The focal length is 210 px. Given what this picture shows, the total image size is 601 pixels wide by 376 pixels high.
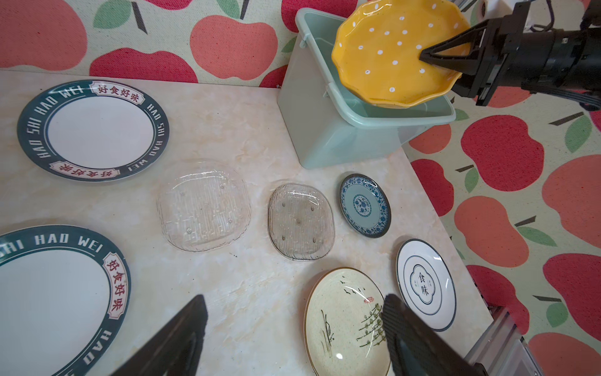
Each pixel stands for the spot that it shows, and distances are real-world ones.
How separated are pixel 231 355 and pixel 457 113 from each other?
0.753 m

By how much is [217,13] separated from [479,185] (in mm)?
746

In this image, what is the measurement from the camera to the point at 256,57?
49.1cm

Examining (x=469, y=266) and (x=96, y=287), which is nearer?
(x=96, y=287)

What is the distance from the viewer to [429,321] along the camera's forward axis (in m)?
0.451

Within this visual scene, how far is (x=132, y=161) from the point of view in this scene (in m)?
0.341

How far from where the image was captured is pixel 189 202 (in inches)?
14.09

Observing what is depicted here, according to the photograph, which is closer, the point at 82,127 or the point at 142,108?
the point at 82,127

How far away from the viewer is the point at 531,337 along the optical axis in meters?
0.549

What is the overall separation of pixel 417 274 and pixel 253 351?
39.9 cm

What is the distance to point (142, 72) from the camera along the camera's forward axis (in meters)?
0.417

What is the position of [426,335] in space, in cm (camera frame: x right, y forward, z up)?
(4.3, 6.8, -4.6)

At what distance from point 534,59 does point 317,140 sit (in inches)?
11.53

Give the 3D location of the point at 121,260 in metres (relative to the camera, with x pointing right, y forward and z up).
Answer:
(-0.233, 0.280, -0.095)

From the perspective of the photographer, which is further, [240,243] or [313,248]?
[313,248]

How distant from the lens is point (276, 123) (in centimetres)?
50.5

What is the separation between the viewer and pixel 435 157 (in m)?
0.666

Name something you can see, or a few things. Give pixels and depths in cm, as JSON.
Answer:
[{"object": "bench", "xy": [260, 130], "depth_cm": 47.8}]
